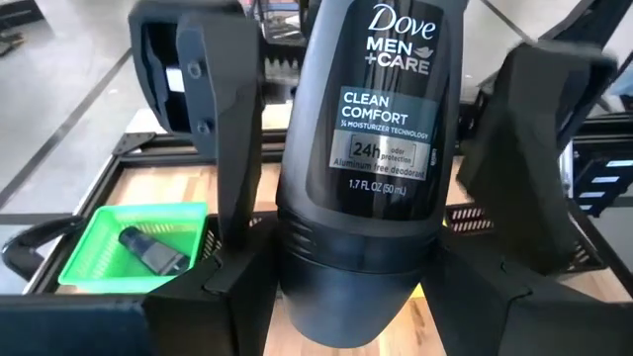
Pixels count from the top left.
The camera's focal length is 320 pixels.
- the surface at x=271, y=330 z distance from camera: 37.7 centimeters
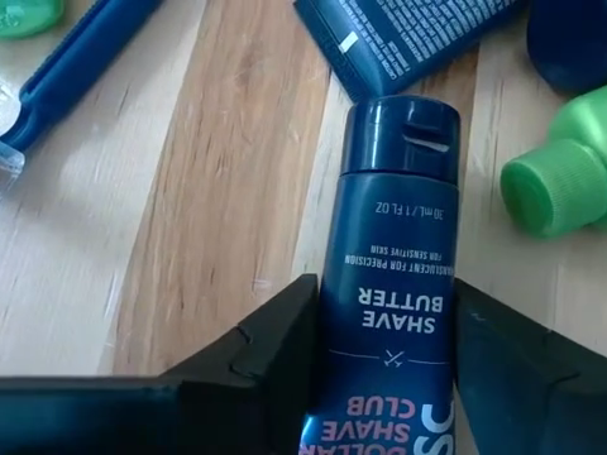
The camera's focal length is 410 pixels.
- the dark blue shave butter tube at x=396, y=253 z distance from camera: 8.2 centimeters
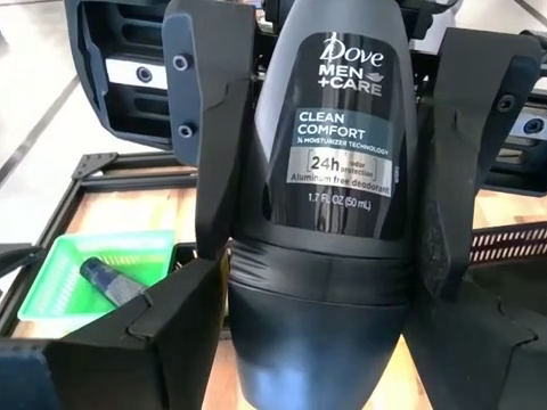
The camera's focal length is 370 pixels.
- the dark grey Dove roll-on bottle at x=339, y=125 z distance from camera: 8.2 centimeters
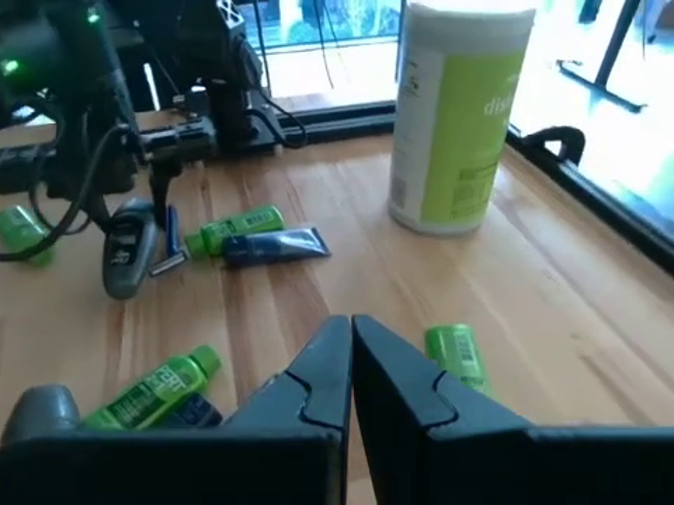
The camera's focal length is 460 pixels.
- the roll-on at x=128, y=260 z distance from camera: 37.8 centimeters
